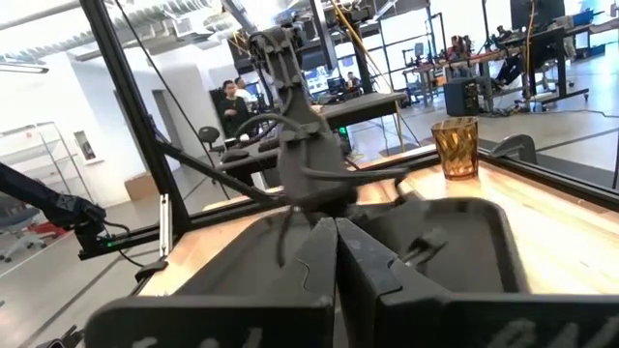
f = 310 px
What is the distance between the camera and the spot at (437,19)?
roughly 455 cm
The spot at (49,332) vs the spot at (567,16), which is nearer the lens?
the spot at (49,332)
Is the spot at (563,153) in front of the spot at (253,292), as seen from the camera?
no
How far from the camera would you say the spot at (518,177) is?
roughly 57 cm
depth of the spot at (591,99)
roughly 359 cm
